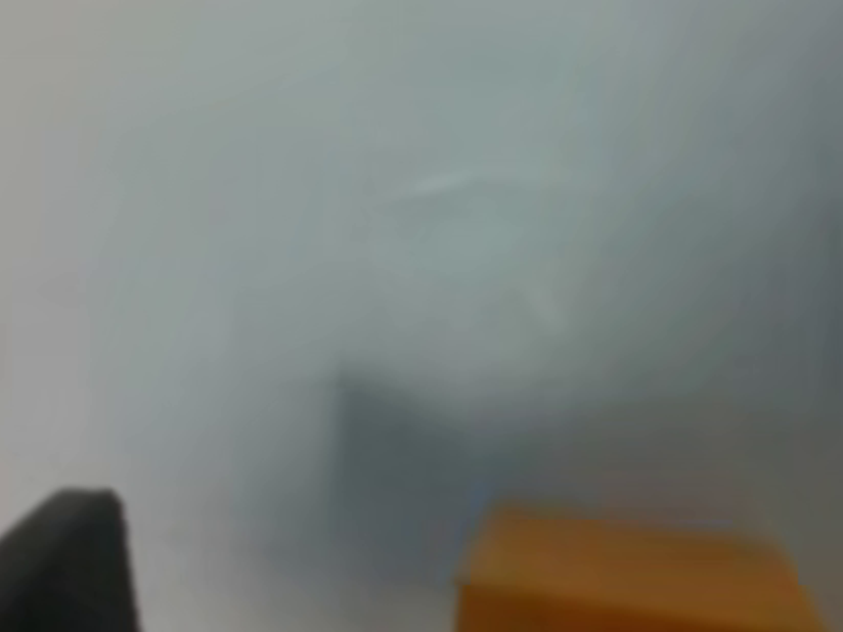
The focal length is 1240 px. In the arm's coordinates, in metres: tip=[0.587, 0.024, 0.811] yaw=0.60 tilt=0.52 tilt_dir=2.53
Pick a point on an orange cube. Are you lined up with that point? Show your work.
Orange cube: pixel (586, 618)
Going straight down, the gripper lands at: (554, 475)
Gap right in the picture: about 0.007 m
Gap up in the picture: about -0.011 m
Picture right, in the arm's axes = (cos(yaw), sin(yaw)) = (cos(0.60), sin(0.60)) = (0.825, 0.565)
Picture up, in the arm's axes = (-sin(yaw), cos(yaw)) = (-0.565, 0.825)
Move = gap right * picture right + gap up * picture up = 0.007 * (0.825, 0.565) + (-0.011) * (-0.565, 0.825) = (0.012, -0.005) m
Goal = tip + move = (0.587, 0.024) + (0.012, -0.005) = (0.599, 0.019) m
Distance to move = sqrt(0.012^2 + (-0.005)^2) = 0.013 m
Lined up (within 0.02 m)? 0.013 < 0.02, so yes
